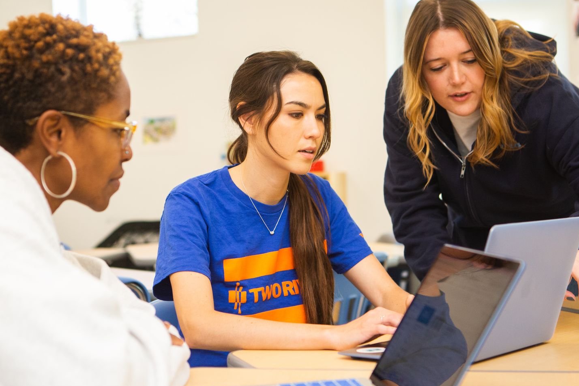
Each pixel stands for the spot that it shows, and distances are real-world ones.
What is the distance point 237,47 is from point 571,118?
135 inches

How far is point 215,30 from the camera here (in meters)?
4.80

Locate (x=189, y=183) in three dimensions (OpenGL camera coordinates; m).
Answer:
(-0.24, 0.02, -1.57)

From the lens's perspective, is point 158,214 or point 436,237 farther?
point 158,214

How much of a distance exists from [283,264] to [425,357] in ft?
2.48

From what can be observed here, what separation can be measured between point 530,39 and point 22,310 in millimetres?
1495

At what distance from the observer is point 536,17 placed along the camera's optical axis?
4382 mm

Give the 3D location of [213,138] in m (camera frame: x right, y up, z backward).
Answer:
(-0.56, 0.40, -4.82)

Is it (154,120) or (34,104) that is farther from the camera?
(154,120)

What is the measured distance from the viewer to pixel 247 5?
15.5 ft

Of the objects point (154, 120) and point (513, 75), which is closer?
point (513, 75)

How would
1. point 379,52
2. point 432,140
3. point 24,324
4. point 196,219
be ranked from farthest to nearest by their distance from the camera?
point 379,52 > point 432,140 > point 196,219 > point 24,324

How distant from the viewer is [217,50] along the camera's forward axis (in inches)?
189

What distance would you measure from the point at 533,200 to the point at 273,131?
30.7 inches

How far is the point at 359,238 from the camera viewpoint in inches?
67.7

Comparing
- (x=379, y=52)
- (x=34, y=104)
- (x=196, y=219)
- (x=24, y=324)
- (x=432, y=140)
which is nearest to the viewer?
(x=24, y=324)

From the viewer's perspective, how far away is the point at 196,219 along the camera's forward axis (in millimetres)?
1490

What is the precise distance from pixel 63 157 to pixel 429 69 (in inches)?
42.0

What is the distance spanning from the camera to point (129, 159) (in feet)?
3.38

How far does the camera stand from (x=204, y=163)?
16.0 ft

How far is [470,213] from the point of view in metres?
1.89

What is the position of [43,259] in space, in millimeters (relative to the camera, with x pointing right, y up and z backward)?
(-275, -74, -725)

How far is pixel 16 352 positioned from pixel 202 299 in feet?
2.16
